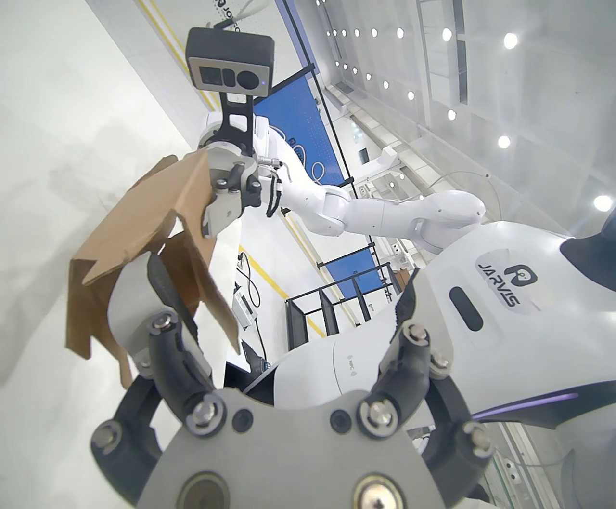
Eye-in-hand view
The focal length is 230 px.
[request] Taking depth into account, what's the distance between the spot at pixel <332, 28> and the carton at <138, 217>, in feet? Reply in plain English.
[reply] Just about 24 ft.
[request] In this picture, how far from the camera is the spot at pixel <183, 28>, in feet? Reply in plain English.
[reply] Close to 7 ft.
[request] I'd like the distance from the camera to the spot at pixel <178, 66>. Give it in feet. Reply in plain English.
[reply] Close to 7 ft.
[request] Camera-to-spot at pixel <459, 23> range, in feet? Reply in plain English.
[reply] That's 10 ft.
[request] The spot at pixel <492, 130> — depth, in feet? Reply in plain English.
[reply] Approximately 11 ft.
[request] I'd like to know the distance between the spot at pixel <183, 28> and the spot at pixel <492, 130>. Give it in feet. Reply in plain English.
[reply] Around 15 ft, point to point.
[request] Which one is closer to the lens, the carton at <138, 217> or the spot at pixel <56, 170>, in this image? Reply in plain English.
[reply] The carton at <138, 217> is closer to the camera.
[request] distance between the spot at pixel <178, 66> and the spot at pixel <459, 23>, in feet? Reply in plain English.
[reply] Roughly 13 ft in a straight line.
